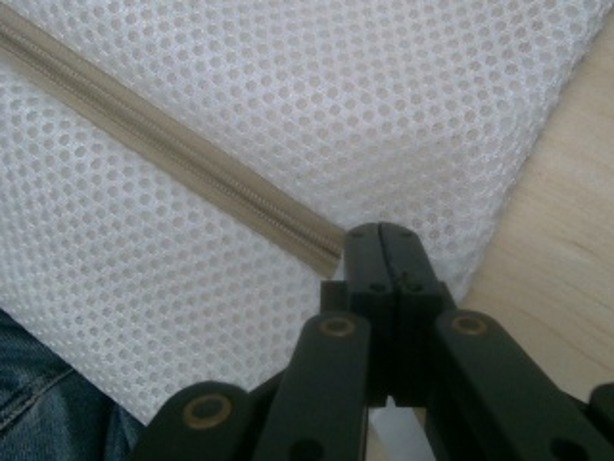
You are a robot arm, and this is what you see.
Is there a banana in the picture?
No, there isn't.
does the zipper seen at (x=171, y=145) exceed 7.8 in in distance from the camera
True or false?
False
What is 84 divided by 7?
84 divided by 7 is 12.
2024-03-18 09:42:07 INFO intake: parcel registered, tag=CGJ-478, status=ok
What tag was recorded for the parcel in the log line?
CGJ-478
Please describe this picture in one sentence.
A dark gripper is closed over a white mesh fabric item with a tan zipper, which lies on a light wooden surface with some dark blue denim at the side.
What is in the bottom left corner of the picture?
It is a piece of dark blue denim fabric.
